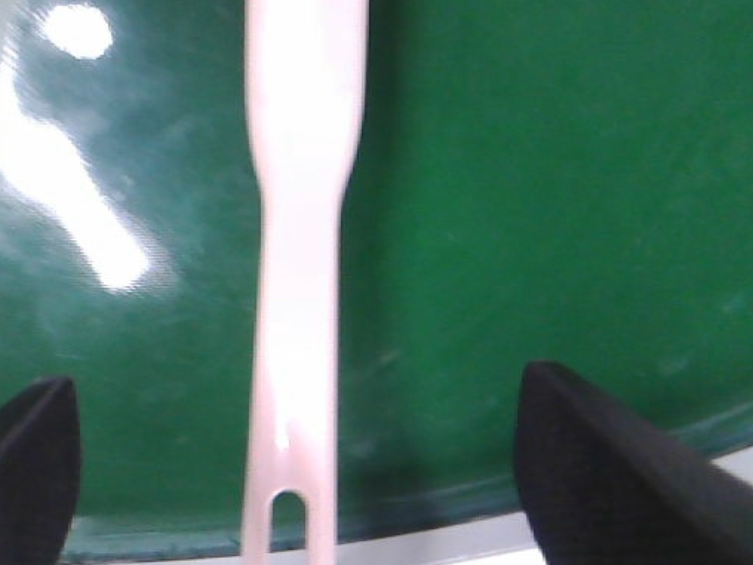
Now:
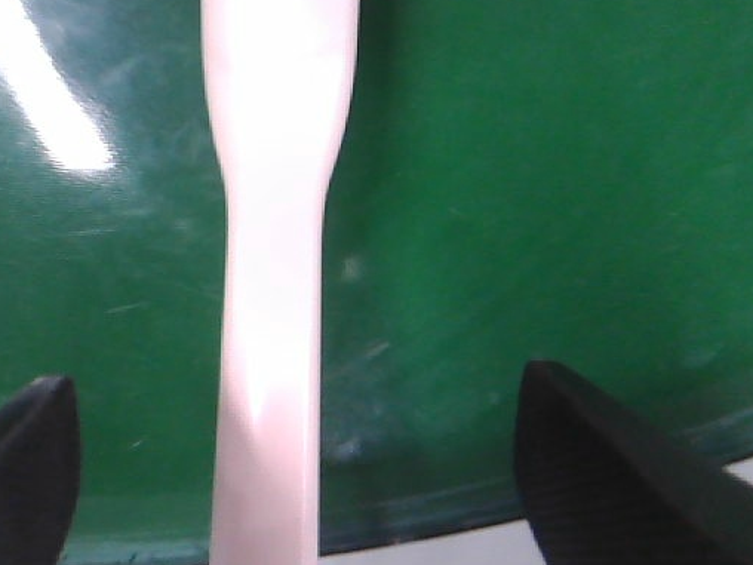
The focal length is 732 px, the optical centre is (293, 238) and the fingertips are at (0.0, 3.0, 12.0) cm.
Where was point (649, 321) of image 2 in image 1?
[627, 332]
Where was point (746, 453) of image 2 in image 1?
[726, 452]
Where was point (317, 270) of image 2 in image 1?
[335, 268]
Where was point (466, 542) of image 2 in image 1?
[467, 530]
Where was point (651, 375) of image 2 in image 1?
[634, 381]
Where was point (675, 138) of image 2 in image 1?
[635, 177]
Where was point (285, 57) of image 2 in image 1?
[309, 94]
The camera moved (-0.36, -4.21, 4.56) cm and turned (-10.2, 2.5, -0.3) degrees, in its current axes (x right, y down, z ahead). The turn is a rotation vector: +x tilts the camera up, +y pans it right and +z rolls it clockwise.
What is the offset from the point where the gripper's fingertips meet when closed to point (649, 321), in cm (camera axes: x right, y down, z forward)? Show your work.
In image 1: (627, 332)
Lens distortion: small
With the camera's turn undone = (627, 332) rotated by (10.2, -2.5, 0.3) degrees = (587, 202)
Parallax in y = 202 − 321 = -119 px
Pixels from centre = 202 − 238 = -36 px
Depth = (focal length × move down − pixels from centre × move ahead) ÷ parallax = (732 × (-4.21) − (-36) × 4.56) ÷ (-119) = (-3081.72 − (-164.16)) ÷ (-119) = -2917.56 ÷ (-119) = 24.5 cm
Right of the camera = (x − centre x) × depth ÷ focal length = (649 − 293) × 24.5 ÷ 732 = 11.9 cm
Down from the camera = (y − centre y) × depth ÷ focal length = (321 − 238) × 24.5 ÷ 732 = 2.8 cm
From the fingertips = (right, down, depth) − fingertips = (11.9, 2.8, 24.5) − (0.0, 3.0, 12.0) = (11.9, -0.2, 12.5) cm
Would closing now pinch that exact spot? no
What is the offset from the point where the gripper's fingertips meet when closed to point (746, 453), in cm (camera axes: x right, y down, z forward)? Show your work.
In image 1: (726, 452)
Lens distortion: small
With the camera's turn undone = (726, 452) rotated by (10.2, -2.5, 0.3) degrees = (669, 315)
Parallax in y = 315 − 453 = -138 px
Pixels from centre = 315 − 238 = 77 px
Depth = (focal length × move down − pixels from centre × move ahead) ÷ parallax = (732 × (-4.21) − 77 × 4.56) ÷ (-138) = (-3081.72 − 351.12) ÷ (-138) = -3432.84 ÷ (-138) = 24.9 cm
Right of the camera ≈ 15.3 cm
Down from the camera ≈ 7.2 cm
From the fingertips = (right, down, depth) − fingertips = (15.3, 7.2, 24.9) − (0.0, 3.0, 12.0) = (15.3, 4.2, 12.9) cm
Would closing now pinch that exact spot? no
